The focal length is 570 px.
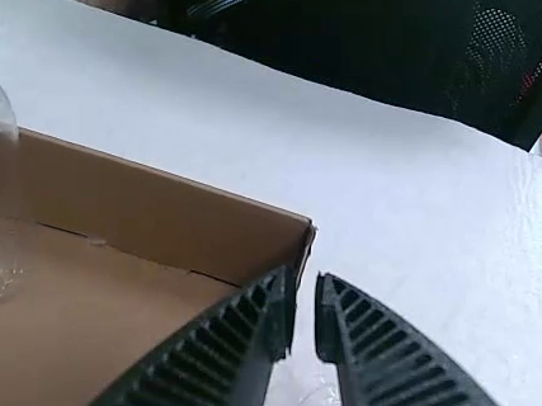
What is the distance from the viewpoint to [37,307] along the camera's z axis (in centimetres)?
26.0

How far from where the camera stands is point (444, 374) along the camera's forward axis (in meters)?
0.094

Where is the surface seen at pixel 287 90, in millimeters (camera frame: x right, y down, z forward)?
(13, -87, 440)

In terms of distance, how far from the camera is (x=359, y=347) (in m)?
0.105

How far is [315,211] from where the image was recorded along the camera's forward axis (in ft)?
1.109

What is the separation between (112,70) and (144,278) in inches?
7.58

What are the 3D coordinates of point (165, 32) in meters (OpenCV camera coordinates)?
(-0.084, -0.137, 0.470)

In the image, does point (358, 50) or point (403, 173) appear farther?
point (358, 50)

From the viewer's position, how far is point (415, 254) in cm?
32.4

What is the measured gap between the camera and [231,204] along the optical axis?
0.254 meters

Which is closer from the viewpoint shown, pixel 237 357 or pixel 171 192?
pixel 237 357

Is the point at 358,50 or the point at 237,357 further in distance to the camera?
the point at 358,50

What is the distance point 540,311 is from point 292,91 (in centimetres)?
23.9

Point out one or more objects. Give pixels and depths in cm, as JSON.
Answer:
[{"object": "box wall", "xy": [170, 212], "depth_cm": 26.9}, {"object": "dark chair", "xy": [424, 8], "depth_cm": 53.6}]

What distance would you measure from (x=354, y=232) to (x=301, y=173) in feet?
0.189

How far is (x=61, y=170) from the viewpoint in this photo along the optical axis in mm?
270

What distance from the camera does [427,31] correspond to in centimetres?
55.3

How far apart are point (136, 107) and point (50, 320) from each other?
0.171 m
